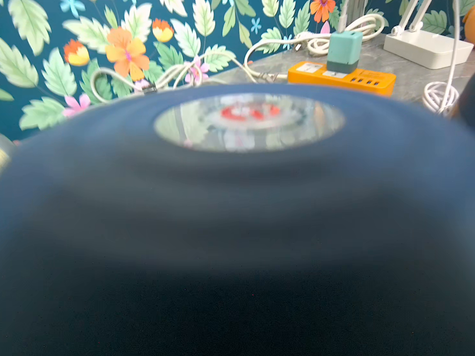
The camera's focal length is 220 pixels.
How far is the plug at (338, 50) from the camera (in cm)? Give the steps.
Physical size ≈ 4.5 cm
Edges: (328, 49), (359, 53)
Size in the image = sqrt((359 - 328)^2 + (53 - 49)^2) = 31 px
Depth = focal length * physical size / size in the image = 220 * 4.5 / 31 = 31.9 cm
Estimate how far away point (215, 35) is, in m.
0.464
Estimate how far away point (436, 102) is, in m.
0.265
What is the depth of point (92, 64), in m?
0.393
